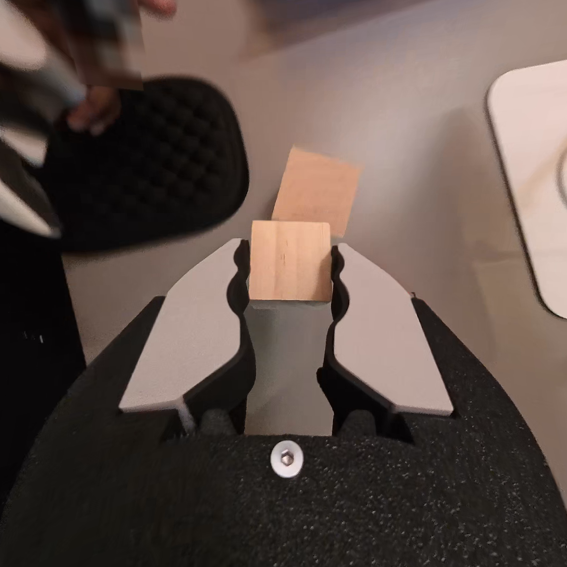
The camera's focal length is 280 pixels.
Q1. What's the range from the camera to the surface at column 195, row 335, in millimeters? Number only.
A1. 80

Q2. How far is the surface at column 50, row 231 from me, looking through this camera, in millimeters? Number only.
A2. 118

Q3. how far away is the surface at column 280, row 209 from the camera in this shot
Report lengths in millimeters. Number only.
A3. 184

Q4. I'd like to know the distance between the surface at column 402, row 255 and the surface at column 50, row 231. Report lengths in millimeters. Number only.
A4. 233

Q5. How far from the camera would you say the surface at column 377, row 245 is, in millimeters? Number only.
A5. 236

